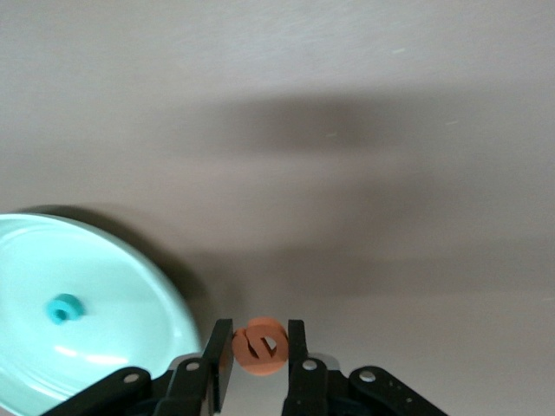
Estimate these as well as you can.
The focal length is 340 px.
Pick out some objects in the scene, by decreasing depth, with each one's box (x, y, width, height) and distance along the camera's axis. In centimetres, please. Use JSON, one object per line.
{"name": "light green plate", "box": [0, 214, 200, 202], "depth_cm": 24.3}
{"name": "teal plastic ring", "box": [46, 294, 39, 31], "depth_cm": 24.1}

